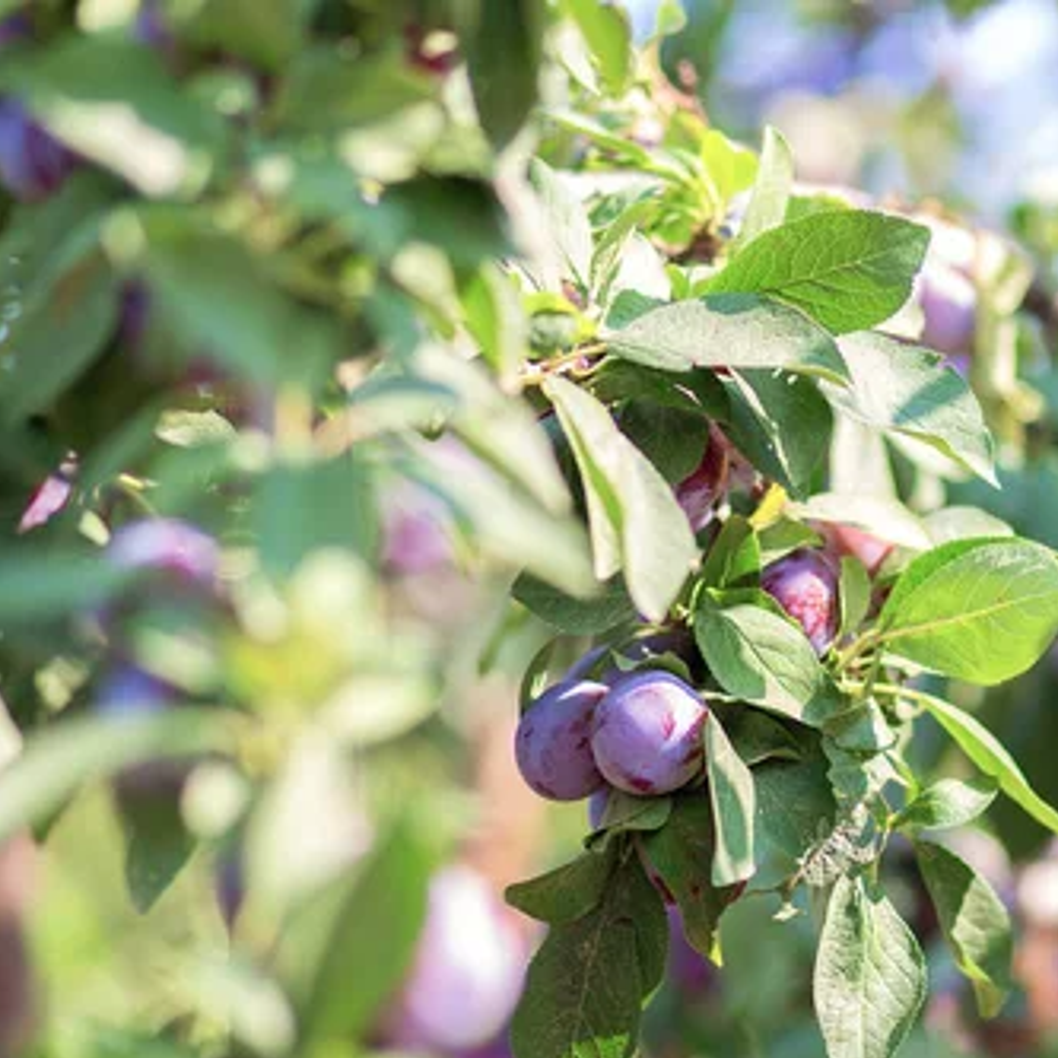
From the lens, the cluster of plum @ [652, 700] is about 82.9 centimetres away.
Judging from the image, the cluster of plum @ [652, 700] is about 10.2 centimetres long.
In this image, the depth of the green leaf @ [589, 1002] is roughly 87.5 centimetres.
